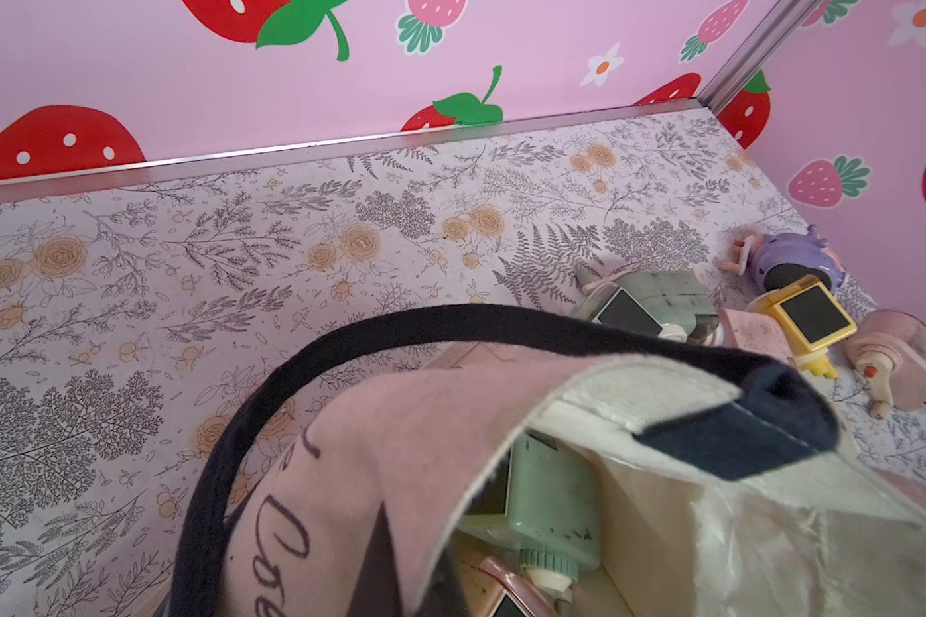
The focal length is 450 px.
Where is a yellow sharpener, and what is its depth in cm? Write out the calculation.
Position in the image: (802, 305)
Edges: (788, 344), (838, 303)
Span in pixels = √((838 - 788)² + (344 - 303)²) = 65 px
Physical span ≈ 5.8 cm
Depth = focal length · physical span / span in pixels = 450 · 5.8 / 65 = 40.2 cm
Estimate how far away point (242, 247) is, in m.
0.41
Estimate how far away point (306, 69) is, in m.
0.42
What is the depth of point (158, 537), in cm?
29.7
